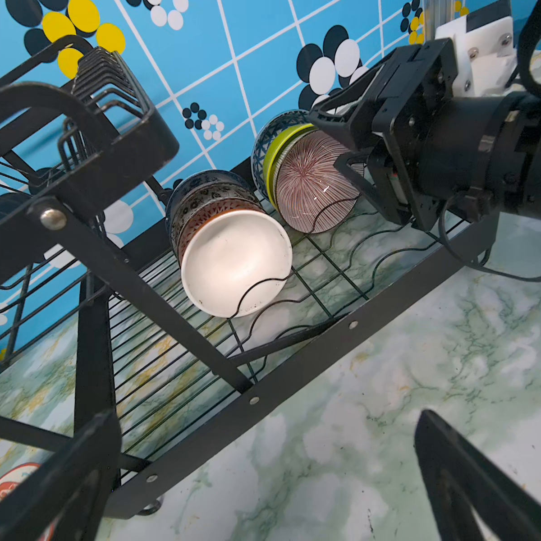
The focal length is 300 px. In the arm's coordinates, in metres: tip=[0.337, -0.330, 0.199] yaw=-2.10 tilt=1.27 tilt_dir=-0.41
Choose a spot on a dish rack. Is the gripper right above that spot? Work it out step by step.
Dish rack: pixel (190, 374)
Going straight down, the gripper lands at: (356, 508)
Error right in the image ≈ -0.157 m
Error up in the image ≈ 0.119 m
Image right, in the arm's axes = (cos(yaw), sin(yaw)) = (cos(-2.10), sin(-2.10)) = (-0.505, -0.863)
Image up, in the arm's axes = (-sin(yaw), cos(yaw)) = (0.863, -0.505)
Move = error right × image right + error up × image up = -0.157 × (-0.505, -0.863) + 0.119 × (0.863, -0.505) = (0.182, 0.075) m
Target = tip + move = (0.337, -0.330) + (0.182, 0.075) = (0.519, -0.255) m
Distance to move = √(0.182² + 0.075²) = 0.197 m
Lined up (within 0.02 m)? 0.197 ≥ 0.02, so no
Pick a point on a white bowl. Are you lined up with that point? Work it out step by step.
White bowl: pixel (239, 250)
Going straight down, the gripper lands at: (356, 508)
Error right in the image ≈ -0.077 m
Error up in the image ≈ 0.220 m
Image right, in the arm's axes = (cos(yaw), sin(yaw)) = (cos(-2.10), sin(-2.10)) = (-0.505, -0.863)
Image up, in the arm's axes = (-sin(yaw), cos(yaw)) = (0.863, -0.505)
Move = error right × image right + error up × image up = -0.077 × (-0.505, -0.863) + 0.220 × (0.863, -0.505) = (0.229, -0.045) m
Target = tip + move = (0.337, -0.330) + (0.229, -0.045) = (0.566, -0.375) m
Distance to move = √(0.229² + (-0.045)²) = 0.233 m
Lined up (within 0.02 m)? 0.233 ≥ 0.02, so no
